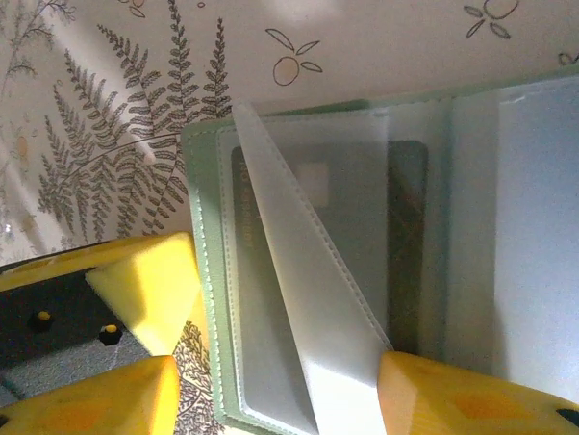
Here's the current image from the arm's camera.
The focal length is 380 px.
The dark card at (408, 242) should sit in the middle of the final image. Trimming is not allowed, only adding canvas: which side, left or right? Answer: Right.
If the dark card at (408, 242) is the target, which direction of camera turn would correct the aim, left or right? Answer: Right.
